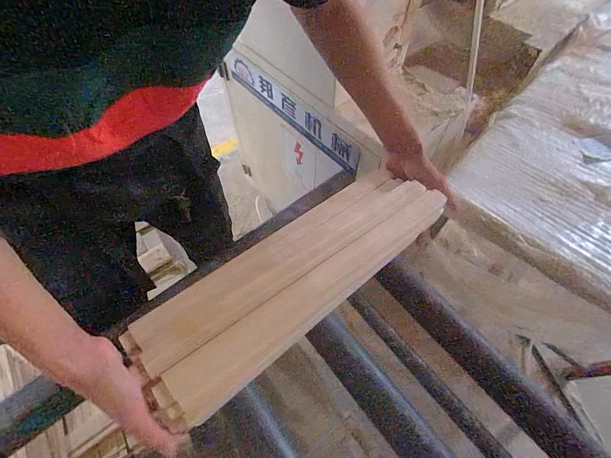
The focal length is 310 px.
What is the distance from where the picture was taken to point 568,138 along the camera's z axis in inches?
23.87

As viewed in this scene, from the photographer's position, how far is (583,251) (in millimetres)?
477

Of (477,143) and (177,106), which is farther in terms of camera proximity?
(477,143)

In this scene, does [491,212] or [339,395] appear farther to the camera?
[491,212]

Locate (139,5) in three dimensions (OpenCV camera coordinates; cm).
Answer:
(-12.7, -17.2, 24.2)

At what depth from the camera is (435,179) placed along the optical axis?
46.4cm

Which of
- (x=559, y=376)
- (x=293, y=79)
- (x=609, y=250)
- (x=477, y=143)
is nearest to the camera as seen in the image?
(x=609, y=250)

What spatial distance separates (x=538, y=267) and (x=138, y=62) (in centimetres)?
59.4

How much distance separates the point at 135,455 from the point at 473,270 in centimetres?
125.8

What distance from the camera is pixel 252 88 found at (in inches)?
33.02

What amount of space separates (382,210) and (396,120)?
14.3 centimetres

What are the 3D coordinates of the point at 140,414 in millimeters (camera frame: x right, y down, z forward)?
(-157, 177, 299)

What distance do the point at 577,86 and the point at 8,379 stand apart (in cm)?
152.2

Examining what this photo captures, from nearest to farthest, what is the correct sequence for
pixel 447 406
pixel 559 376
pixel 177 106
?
pixel 177 106 < pixel 447 406 < pixel 559 376

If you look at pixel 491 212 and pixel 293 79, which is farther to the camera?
pixel 293 79

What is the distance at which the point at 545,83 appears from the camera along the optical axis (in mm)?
745

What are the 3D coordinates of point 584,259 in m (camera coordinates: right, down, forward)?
(0.413, 0.046, 0.466)

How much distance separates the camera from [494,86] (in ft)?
2.683

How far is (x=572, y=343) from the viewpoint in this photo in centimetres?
98.4

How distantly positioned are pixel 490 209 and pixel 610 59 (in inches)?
27.34

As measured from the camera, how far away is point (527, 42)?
0.814 metres

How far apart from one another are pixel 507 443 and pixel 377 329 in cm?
21.2

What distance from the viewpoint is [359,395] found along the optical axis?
0.428 metres
